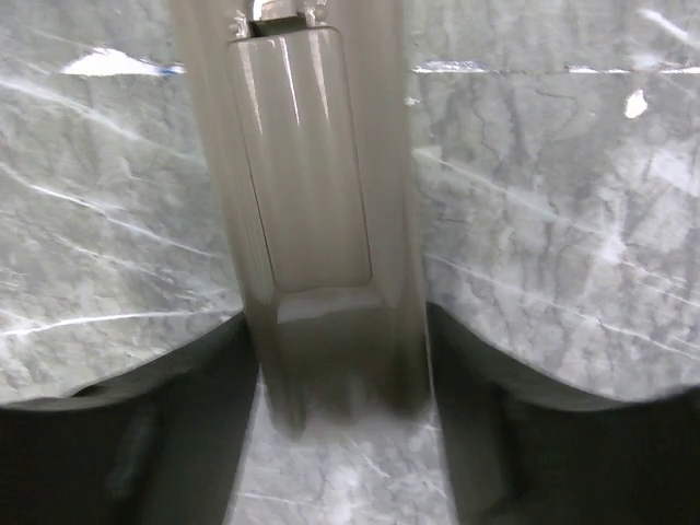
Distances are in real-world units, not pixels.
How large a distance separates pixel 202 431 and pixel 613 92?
13.2 cm

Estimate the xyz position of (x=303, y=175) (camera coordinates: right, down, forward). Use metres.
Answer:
(-0.013, -0.020, 0.103)

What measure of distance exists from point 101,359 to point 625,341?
0.198m

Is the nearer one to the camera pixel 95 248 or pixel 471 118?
pixel 471 118

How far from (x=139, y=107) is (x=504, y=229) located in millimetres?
112

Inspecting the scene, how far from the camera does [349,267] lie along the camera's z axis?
4.42 inches

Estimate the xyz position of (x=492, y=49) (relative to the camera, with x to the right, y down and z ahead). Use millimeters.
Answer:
(34, -53, 109)

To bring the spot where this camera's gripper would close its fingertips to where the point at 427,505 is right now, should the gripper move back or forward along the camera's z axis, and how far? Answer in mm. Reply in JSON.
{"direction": "forward", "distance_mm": 66}

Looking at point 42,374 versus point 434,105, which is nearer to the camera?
point 434,105

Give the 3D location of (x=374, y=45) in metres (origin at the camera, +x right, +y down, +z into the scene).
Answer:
(0.004, -0.048, 0.097)

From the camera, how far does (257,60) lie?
0.306 ft

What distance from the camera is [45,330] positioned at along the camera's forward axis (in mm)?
156

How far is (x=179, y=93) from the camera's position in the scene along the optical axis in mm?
114

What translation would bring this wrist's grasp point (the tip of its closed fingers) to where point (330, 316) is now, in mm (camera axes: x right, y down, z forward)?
(-2, -3, -32)

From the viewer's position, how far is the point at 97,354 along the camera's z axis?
0.530 ft

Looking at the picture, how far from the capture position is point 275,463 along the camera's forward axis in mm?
196

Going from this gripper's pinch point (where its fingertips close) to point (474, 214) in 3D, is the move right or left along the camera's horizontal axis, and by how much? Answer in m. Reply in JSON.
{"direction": "right", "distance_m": 0.041}

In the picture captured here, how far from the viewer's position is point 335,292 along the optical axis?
4.53 inches

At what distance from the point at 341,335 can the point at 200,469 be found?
47 millimetres

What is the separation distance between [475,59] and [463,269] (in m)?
0.064

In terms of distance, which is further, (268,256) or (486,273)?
(486,273)

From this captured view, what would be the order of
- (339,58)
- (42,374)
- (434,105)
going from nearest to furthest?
(339,58), (434,105), (42,374)

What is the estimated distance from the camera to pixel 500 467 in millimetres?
64

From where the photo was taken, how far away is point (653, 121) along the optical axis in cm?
11.8

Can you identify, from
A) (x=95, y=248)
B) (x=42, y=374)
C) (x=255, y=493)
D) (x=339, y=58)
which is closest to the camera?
(x=339, y=58)

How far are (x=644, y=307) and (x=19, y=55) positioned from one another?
20.5cm

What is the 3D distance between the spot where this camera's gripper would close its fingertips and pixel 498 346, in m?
0.060
